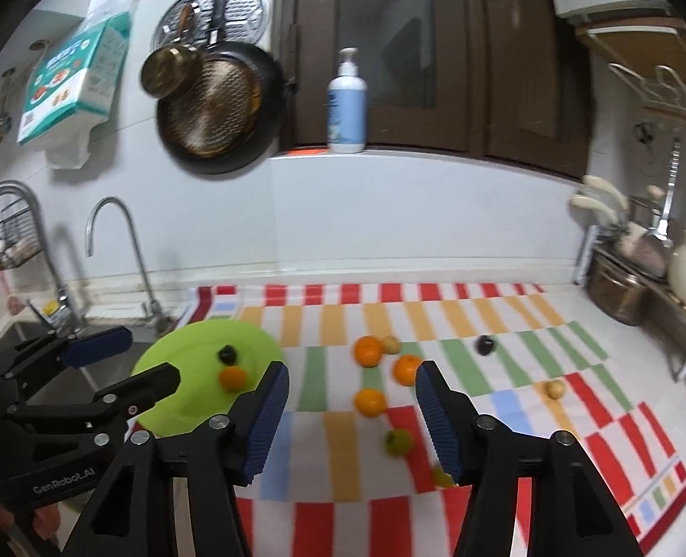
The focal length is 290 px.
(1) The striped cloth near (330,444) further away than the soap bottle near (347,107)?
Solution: no
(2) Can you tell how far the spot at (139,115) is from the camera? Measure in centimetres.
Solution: 34.5cm.
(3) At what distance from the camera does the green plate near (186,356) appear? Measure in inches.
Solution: That's 14.1in.
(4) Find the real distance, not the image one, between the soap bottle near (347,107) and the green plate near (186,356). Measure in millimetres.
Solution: 449mm or so.
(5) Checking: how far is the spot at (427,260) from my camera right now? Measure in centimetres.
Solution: 52.5cm or so.
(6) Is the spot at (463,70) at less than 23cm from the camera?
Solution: no
